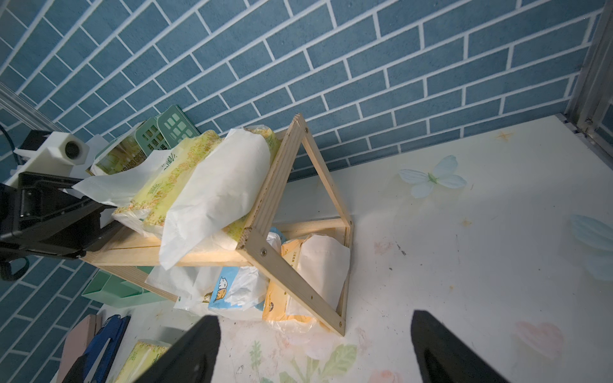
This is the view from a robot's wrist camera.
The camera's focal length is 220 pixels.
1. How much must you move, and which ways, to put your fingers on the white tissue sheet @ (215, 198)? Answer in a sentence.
The move is 7.2 cm left, 1.5 cm up and 8.2 cm forward.
